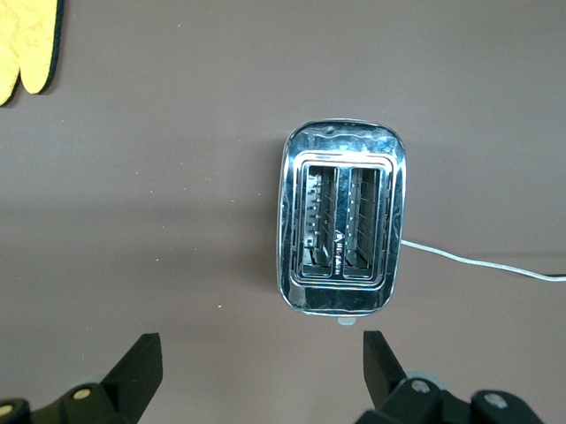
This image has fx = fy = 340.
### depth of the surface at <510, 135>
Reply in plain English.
In camera coordinates, the surface at <510, 135> has a depth of 22.8 inches.

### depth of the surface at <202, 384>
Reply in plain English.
In camera coordinates, the surface at <202, 384> has a depth of 25.3 inches.

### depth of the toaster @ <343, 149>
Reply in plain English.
In camera coordinates, the toaster @ <343, 149> has a depth of 16.1 inches.

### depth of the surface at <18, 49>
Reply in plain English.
In camera coordinates, the surface at <18, 49> has a depth of 21.9 inches.

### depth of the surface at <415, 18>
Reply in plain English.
In camera coordinates, the surface at <415, 18> has a depth of 22.0 inches.

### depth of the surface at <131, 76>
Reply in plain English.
In camera coordinates, the surface at <131, 76> has a depth of 22.8 inches.

